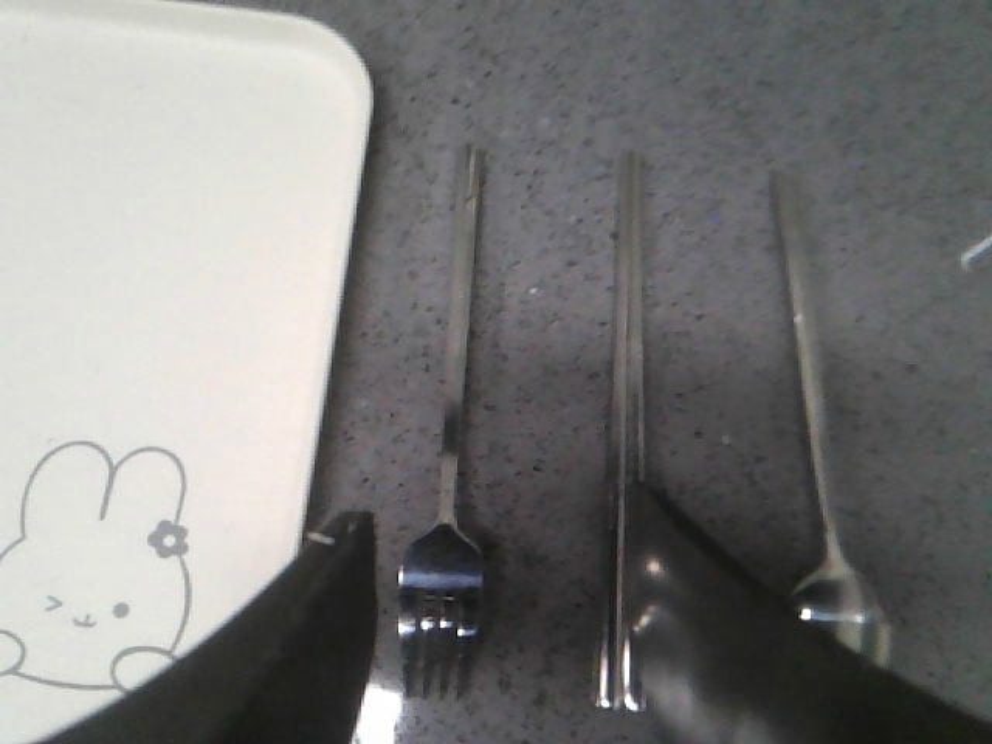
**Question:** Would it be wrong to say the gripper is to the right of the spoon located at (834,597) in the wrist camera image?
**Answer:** yes

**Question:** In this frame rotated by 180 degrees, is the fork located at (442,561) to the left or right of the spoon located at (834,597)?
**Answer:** right

